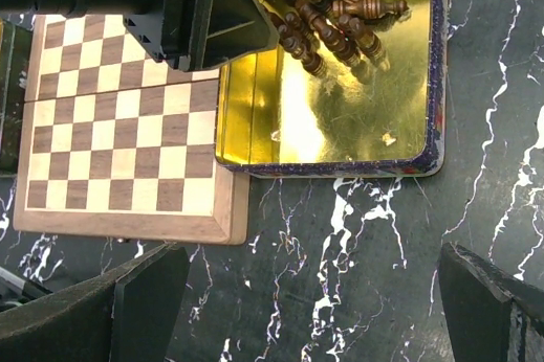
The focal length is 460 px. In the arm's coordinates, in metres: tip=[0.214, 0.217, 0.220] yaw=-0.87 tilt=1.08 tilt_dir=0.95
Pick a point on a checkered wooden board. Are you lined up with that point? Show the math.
Checkered wooden board: pixel (121, 174)
Going straight down, the gripper lands at: (438, 261)
Gap right in the picture ≈ -0.292 m
Gap up in the picture ≈ 0.088 m
Picture right, in the arm's axes = (cos(yaw), sin(yaw)) = (cos(-0.87), sin(-0.87)) = (0.645, -0.764)
Picture up, in the arm's axes = (-sin(yaw), cos(yaw)) = (0.764, 0.645)
Move = gap right * picture right + gap up * picture up = -0.292 * (0.645, -0.764) + 0.088 * (0.764, 0.645) = (-0.121, 0.280) m
New position = tip + move = (0.214, 0.217) + (-0.121, 0.280) = (0.093, 0.497) m
Length of the move = sqrt((-0.121)^2 + 0.280^2) = 0.305 m
Lined up (within 0.02 m)? 0.305 >= 0.02, so no
